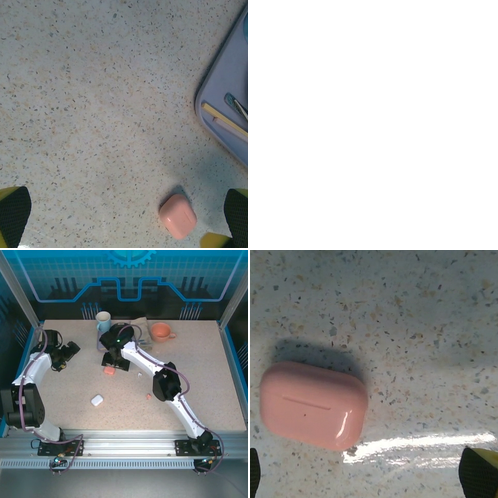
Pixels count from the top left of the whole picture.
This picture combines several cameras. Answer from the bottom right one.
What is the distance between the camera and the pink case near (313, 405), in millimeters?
121 millimeters from the camera.

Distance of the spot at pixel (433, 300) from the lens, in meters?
Approximately 0.120 meters.

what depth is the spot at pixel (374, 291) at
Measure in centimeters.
Depth: 12.2 centimeters.

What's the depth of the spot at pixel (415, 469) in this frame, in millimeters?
Approximately 150 millimeters.

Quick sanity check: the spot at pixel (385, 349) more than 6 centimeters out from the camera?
yes

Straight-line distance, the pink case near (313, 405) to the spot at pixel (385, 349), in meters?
Best guess: 0.047 meters.

